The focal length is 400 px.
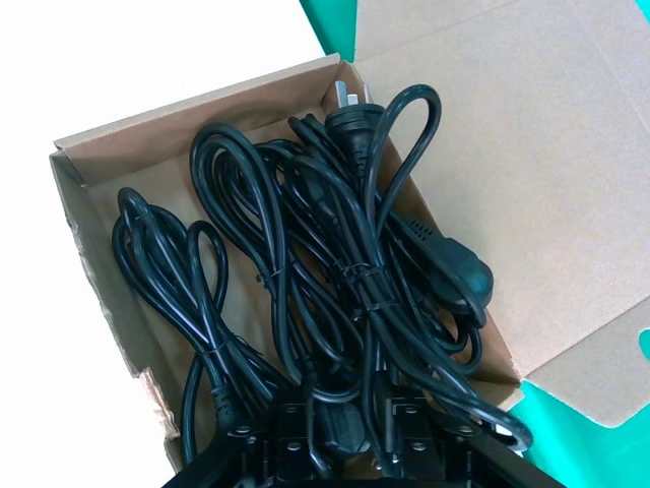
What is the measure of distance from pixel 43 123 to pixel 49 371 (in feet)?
0.496

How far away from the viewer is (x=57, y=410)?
0.216 metres

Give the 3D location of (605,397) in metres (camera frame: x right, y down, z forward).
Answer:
(0.166, 0.090, 0.234)

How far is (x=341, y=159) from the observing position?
0.782 ft

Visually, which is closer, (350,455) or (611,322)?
(350,455)

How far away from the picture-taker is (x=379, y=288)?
0.207 meters

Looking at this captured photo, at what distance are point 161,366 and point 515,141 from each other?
26.2 centimetres

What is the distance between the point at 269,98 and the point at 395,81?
84 mm

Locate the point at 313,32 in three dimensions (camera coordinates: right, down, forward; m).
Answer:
(-0.011, -0.172, 0.318)

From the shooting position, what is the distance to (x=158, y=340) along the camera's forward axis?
0.235 m

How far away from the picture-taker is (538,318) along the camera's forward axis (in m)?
0.249

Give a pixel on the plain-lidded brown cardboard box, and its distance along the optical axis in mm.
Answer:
(529,154), 265 mm

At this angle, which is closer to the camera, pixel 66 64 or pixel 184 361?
pixel 184 361

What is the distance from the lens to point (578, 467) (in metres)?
0.279

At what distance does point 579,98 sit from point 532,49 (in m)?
0.047

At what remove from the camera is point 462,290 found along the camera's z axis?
20.8 cm

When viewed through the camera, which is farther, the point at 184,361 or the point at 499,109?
the point at 499,109

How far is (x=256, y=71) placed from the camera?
0.296m
